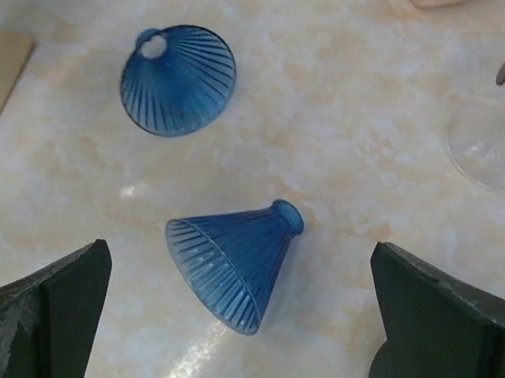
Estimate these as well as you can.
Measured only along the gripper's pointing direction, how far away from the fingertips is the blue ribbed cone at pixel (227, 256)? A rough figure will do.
6 cm.
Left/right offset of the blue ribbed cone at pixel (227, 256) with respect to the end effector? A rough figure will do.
Left by 1 cm.
